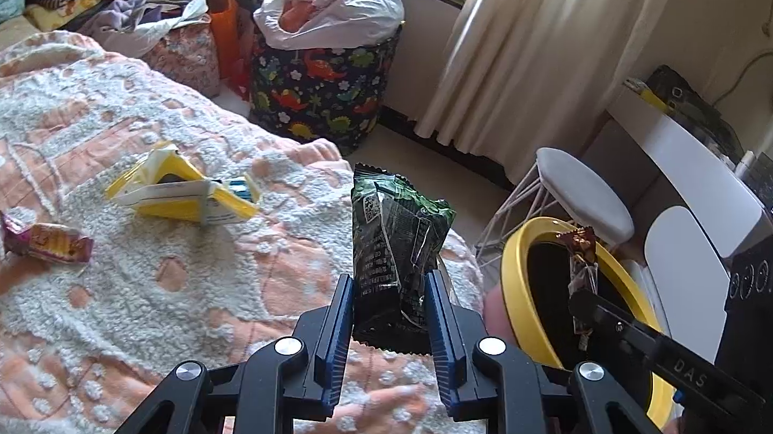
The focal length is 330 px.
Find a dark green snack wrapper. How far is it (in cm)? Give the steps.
Location: (395, 252)
Endpoints: (352, 253), (435, 268)
Apparent span = sqrt((435 - 352)^2 + (268 - 253)^2) = 84 px
Physical span: about 3.1 cm
Distance from the camera = focal length * physical span / apparent span = 330 * 3.1 / 84 = 12.2 cm
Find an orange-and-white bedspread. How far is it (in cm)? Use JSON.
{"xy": [118, 306], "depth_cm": 14.4}
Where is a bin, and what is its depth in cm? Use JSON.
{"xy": [515, 274], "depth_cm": 24.8}
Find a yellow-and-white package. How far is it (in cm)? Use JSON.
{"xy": [183, 191], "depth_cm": 19.7}
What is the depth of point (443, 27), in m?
1.179
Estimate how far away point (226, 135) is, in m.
0.285
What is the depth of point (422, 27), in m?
1.204
